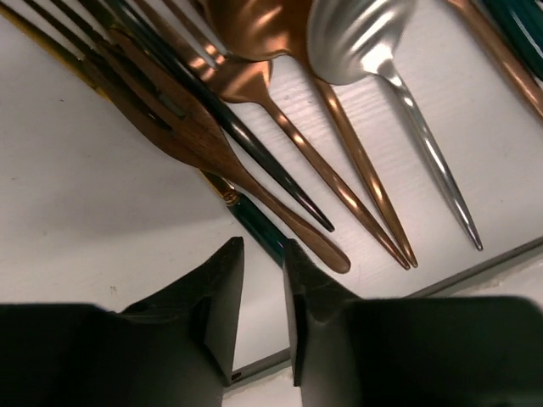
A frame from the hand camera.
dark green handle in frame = Y
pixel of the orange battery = orange battery not visible
